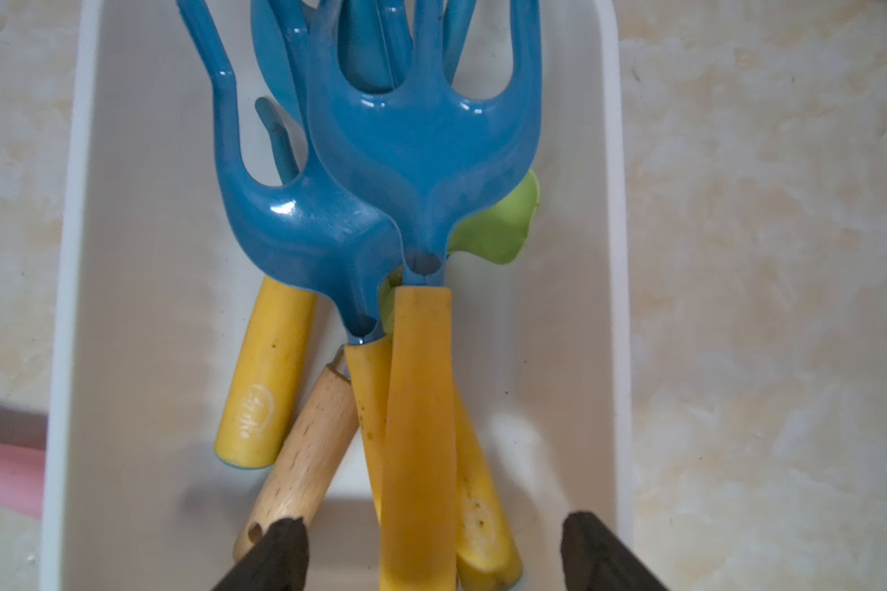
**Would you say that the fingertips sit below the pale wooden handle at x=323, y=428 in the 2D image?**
yes

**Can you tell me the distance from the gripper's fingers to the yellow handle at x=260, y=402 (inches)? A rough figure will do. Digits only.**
3

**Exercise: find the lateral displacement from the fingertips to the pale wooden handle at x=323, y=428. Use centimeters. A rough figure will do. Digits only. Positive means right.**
-4

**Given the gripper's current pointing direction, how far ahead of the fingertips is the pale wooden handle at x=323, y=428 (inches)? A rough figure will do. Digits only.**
2

